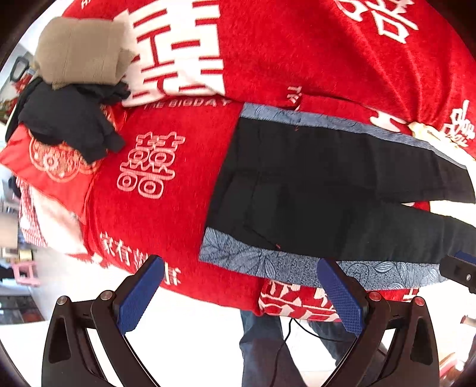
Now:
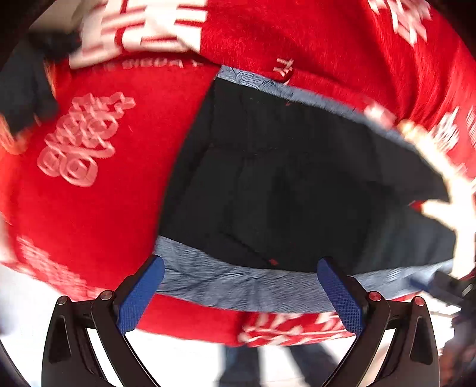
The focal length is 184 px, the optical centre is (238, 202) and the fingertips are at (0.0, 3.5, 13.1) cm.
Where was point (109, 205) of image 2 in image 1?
[173, 211]
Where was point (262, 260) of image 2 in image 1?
[270, 244]
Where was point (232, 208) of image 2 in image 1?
[251, 210]
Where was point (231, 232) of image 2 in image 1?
[250, 226]
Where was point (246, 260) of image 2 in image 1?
[259, 243]
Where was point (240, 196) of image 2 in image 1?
[257, 203]
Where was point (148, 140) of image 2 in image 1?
[197, 167]
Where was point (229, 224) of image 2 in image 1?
[249, 221]
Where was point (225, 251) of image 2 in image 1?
[245, 237]
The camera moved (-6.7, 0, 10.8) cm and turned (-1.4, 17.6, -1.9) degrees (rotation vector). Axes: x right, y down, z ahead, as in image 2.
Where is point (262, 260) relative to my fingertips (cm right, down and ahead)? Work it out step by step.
Same point in image 1: (270, 244)
Lens distortion: small
Without the rotation = (270, 244) rotated by (1.4, -17.6, 1.9) degrees = (212, 239)
Shift in x = 212 - 262 = -50 px
Pixels from centre = 212 - 238 = -26 px
Depth = (focal length * move right - pixels from centre * move ahead) / shift = (184 * (-6.7) - (-26) * 10.8) / (-50) = (-1232.8 - (-280.8)) / (-50) = -952 / (-50) = 19.0 cm
Right of the camera: about 2.5 cm
Down from the camera: about 6.3 cm
Offset = (right, down, depth) - fingertips = (2.5, 6.3, 19.0) - (0.0, 3.5, 13.1) = (2.5, 2.8, 5.9) cm
Would closing now pinch that exact spot? no
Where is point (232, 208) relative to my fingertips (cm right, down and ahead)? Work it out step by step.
Same point in image 1: (251, 210)
Lens distortion: small
Without the rotation = (251, 210) rotated by (1.4, -17.6, 1.9) degrees = (193, 205)
Shift in x = 193 - 232 = -39 px
Pixels from centre = 193 - 238 = -45 px
Depth = (focal length * move right - pixels from centre * move ahead) / shift = (184 * (-6.7) - (-45) * 10.8) / (-39) = (-1232.8 - (-486)) / (-39) = -746.8 / (-39) = 19.1 cm
Right of the camera = (x - centre x) * depth / focal length = (232 - 238) * 19.1 / 184 = -0.6 cm
Down from the camera = (y - centre y) * depth / focal length = (208 - 202) * 19.1 / 184 = 0.6 cm
Offset = (right, down, depth) - fingertips = (-0.6, 0.6, 19.1) - (0.0, 3.5, 13.1) = (-0.6, -2.9, 6.0) cm
Would closing now pinch that exact spot? no
